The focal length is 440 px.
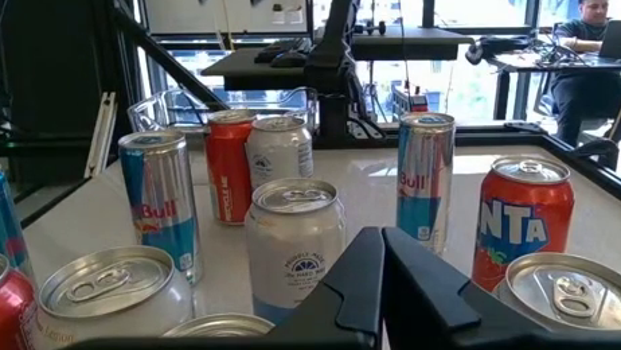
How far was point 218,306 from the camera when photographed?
0.364 m

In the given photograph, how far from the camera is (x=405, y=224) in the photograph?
0.423 m

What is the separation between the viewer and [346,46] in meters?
0.700

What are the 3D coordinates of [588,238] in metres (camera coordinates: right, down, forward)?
(0.291, 0.067, 0.434)

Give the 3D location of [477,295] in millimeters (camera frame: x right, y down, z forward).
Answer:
(27, 19, 68)

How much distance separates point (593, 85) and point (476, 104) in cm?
68.1

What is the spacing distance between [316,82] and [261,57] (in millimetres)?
714

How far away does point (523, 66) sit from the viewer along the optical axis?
2118 millimetres

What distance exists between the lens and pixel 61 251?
45.9 centimetres

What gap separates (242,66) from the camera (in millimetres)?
1350

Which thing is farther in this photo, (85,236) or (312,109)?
(312,109)

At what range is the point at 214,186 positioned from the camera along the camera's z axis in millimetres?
493

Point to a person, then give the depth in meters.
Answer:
(592,15), 2.391 meters

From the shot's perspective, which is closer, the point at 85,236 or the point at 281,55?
the point at 85,236

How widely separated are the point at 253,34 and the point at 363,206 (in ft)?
8.664

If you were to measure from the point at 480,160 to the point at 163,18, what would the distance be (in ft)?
9.676

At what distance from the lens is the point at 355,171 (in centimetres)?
64.2

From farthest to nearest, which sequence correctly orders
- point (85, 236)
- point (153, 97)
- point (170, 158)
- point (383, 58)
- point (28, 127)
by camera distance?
point (383, 58) → point (28, 127) → point (153, 97) → point (85, 236) → point (170, 158)
